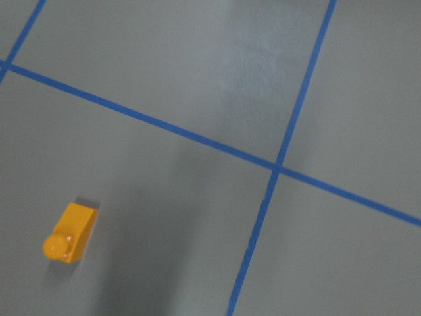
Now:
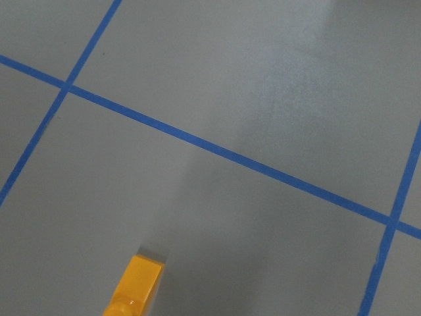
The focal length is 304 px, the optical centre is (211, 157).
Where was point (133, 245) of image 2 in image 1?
[71, 196]
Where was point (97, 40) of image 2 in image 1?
[33, 24]
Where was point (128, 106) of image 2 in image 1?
[62, 82]
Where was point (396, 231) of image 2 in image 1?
[280, 174]
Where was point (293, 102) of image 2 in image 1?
[202, 76]
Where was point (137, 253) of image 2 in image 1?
[73, 201]
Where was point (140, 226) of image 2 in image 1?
[76, 180]
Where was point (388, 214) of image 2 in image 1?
[274, 161]
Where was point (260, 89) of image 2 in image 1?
[175, 66]
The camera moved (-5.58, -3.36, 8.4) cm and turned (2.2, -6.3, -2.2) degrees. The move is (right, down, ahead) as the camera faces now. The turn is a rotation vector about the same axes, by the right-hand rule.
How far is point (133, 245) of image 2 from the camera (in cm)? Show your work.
Same point in image 1: (71, 196)
Lens distortion: small
With the camera's turn undone = (71, 196) rotated by (-2.2, 6.3, 2.2) degrees = (108, 201)
Parallax in y = 201 - 245 = -44 px
Pixels from centre = 201 - 157 = 44 px
Depth = (focal length · move down - pixels from centre · move ahead) / parallax = (304 · (-3.36) - 44 · 8.4) / (-44) = (-1021.44 - 369.6) / (-44) = -1391.04 / (-44) = 31.6 cm
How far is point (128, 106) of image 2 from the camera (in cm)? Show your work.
Same point in image 1: (62, 82)
Lens distortion: small
With the camera's turn undone = (62, 82) rotated by (-2.2, 6.3, 2.2) degrees = (105, 93)
Parallax in x = 105 - 128 = -23 px
Pixels from centre = 105 - 211 = -106 px
Depth = (focal length · move right - pixels from centre · move ahead) / parallax = (304 · (-5.58) - (-106) · 8.4) / (-23) = (-1696.32 - (-890.4)) / (-23) = -805.92 / (-23) = 35.0 cm
